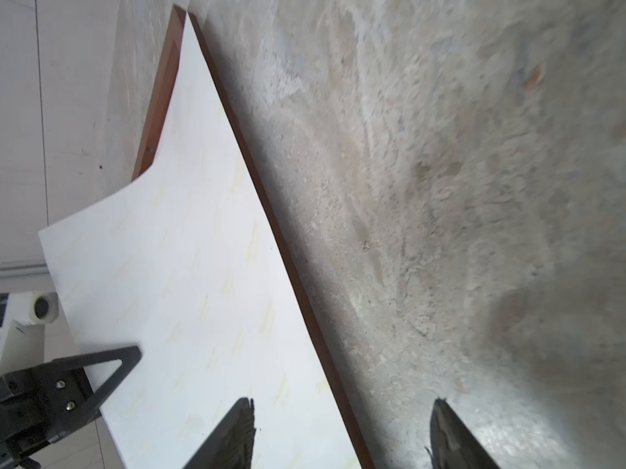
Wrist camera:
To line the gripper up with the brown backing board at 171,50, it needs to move 140 millimeters to the left.
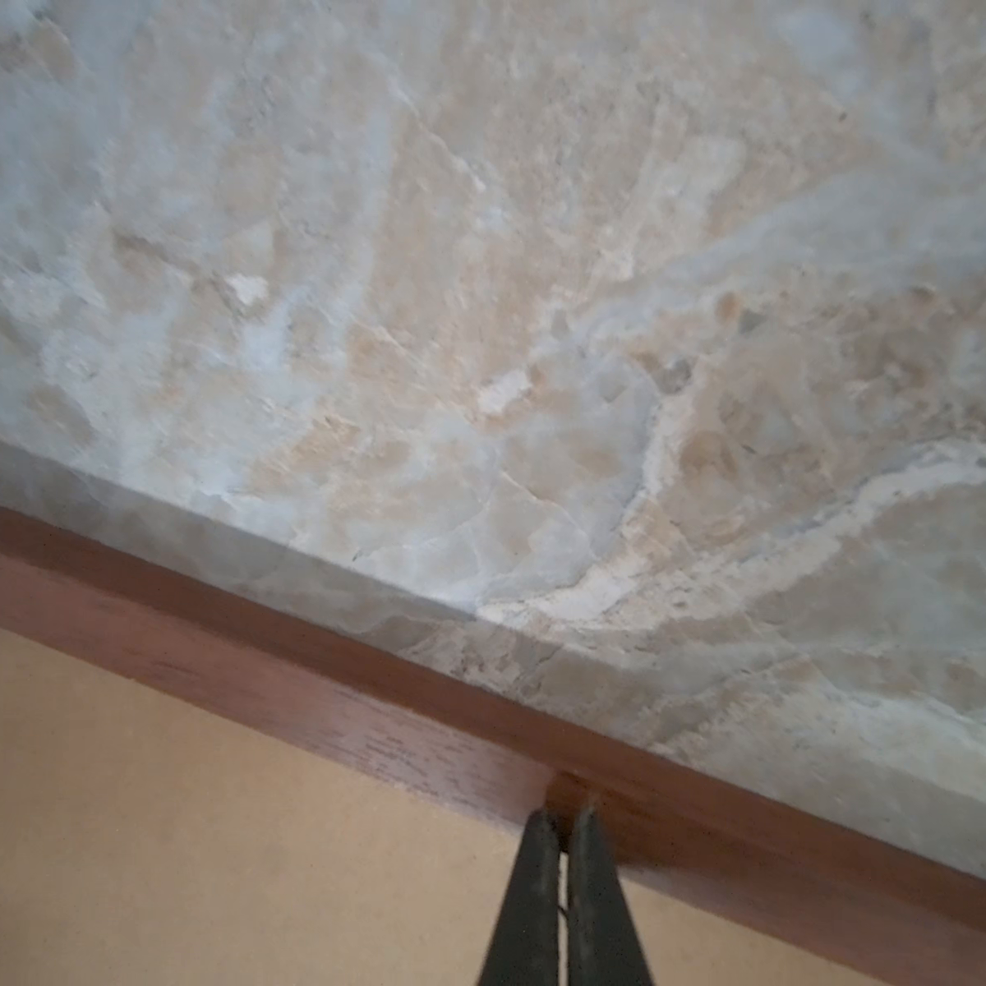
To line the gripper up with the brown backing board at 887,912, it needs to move 54 millimeters to the right.
